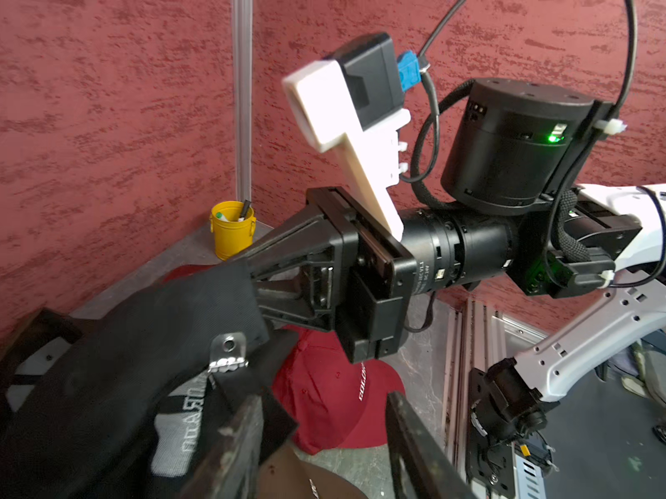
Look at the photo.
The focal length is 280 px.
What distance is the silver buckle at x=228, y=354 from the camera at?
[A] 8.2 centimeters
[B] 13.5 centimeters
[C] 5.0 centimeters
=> B
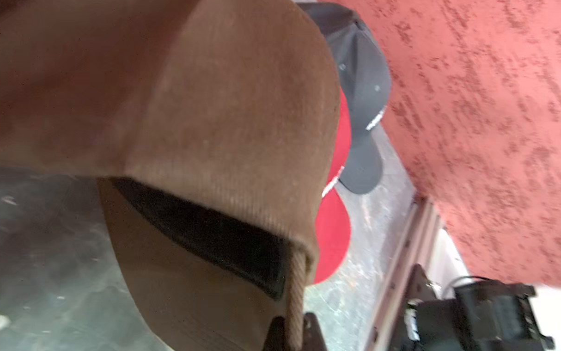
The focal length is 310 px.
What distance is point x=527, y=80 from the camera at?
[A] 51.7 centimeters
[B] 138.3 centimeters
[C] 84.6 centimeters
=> A
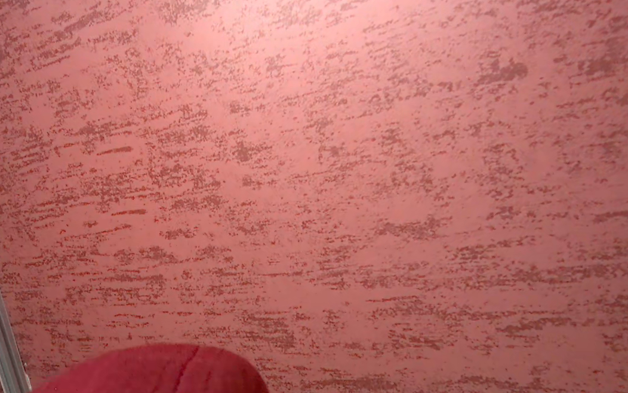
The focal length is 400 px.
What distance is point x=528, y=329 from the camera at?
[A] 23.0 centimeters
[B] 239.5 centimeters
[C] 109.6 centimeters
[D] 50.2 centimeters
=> D
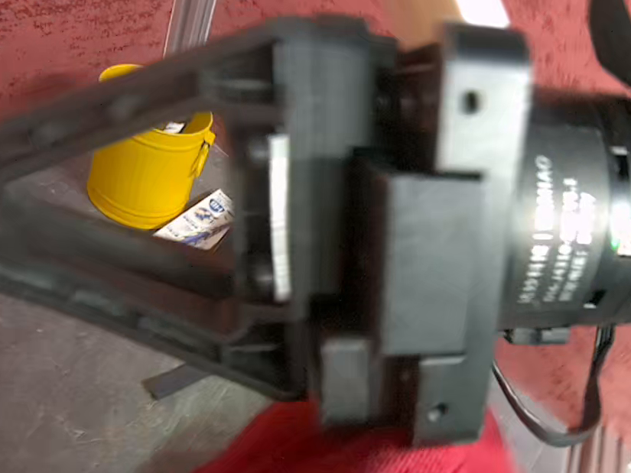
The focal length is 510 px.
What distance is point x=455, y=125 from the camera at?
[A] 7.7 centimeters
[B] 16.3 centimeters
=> A
